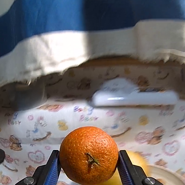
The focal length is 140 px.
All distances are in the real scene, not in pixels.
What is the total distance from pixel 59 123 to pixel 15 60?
119 mm

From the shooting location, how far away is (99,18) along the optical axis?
0.23m

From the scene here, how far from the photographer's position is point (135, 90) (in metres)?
0.22

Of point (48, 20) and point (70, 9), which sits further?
point (70, 9)

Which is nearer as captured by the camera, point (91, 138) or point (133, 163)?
point (91, 138)

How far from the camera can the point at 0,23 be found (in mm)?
158

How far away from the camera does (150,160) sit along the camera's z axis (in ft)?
0.78

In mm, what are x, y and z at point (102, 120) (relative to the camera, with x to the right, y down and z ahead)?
(15, 44, 219)

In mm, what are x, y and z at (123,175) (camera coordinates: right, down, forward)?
(23, 59, 89)

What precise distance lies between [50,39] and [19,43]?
0.04 m

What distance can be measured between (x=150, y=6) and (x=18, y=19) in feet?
0.53

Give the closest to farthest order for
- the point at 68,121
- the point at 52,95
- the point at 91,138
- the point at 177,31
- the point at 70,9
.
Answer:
the point at 91,138, the point at 177,31, the point at 70,9, the point at 68,121, the point at 52,95

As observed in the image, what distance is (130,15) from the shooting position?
0.21m

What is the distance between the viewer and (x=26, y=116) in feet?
0.73

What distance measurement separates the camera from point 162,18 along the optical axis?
0.14 metres

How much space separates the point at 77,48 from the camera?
0.18 meters

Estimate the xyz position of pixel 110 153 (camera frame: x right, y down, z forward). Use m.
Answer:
(0.014, 0.046, 0.100)

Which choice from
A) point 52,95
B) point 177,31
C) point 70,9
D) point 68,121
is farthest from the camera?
point 52,95

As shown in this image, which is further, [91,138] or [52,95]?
[52,95]

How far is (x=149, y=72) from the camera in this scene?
332 mm

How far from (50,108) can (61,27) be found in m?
0.13

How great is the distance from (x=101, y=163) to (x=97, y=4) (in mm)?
241

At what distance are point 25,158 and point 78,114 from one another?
14.4 cm
